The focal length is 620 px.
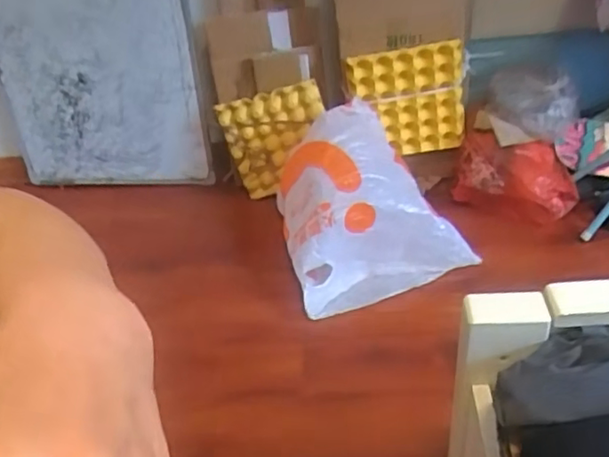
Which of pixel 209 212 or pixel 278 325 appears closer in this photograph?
pixel 278 325

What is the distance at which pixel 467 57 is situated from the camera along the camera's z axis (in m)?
1.63

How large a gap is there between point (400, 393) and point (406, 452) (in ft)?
0.52

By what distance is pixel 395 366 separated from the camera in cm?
132.9

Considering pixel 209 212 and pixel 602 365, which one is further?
pixel 209 212

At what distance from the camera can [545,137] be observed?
1.65 meters

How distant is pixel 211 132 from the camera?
1.80 metres

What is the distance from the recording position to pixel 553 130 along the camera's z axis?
1.64m

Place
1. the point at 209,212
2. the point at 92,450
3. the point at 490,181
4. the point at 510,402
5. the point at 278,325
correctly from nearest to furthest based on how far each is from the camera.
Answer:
the point at 92,450, the point at 510,402, the point at 278,325, the point at 490,181, the point at 209,212

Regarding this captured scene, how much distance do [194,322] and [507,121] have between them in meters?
0.96

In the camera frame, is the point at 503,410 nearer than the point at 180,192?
Yes

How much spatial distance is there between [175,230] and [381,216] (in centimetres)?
73.3

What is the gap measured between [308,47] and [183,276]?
2.525 ft

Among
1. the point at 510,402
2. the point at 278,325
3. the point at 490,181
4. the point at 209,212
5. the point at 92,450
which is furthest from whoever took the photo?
the point at 209,212

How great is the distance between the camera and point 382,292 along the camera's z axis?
4.859 feet

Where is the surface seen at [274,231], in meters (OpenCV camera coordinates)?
(-0.086, 0.009, 1.767)

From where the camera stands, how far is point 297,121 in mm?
1644

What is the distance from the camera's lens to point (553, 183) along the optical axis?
160.0cm

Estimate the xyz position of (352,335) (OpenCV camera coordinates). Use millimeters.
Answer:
(108, 241, 1402)

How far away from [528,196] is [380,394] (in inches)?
26.27

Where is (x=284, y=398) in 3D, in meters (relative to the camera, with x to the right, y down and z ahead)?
(-0.040, 0.346, 1.267)

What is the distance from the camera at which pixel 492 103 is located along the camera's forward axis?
160.9 cm

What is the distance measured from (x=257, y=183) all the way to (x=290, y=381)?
68.0 centimetres
